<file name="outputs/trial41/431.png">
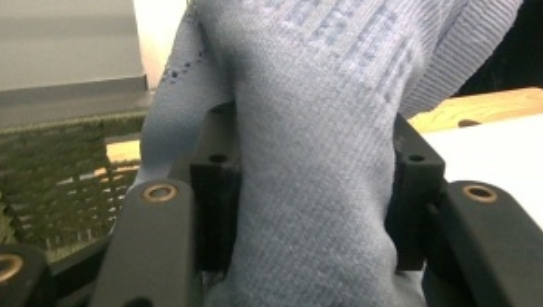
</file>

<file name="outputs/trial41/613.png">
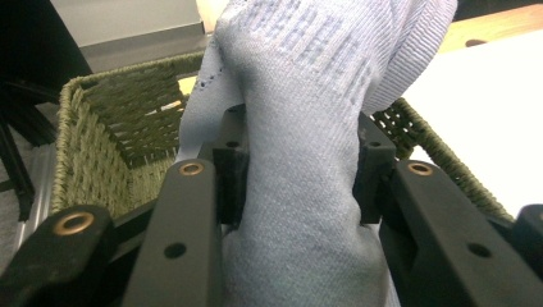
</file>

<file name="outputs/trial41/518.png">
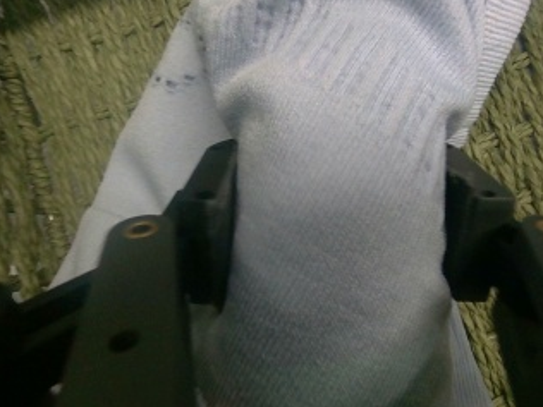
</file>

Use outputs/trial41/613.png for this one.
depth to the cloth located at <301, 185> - 7.2 centimetres
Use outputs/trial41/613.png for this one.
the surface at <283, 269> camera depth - 6.8 centimetres
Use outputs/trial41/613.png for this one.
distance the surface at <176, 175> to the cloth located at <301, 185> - 3.2 centimetres
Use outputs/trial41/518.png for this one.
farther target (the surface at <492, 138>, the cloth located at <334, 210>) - the surface at <492, 138>
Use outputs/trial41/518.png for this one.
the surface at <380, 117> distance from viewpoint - 8.7 centimetres
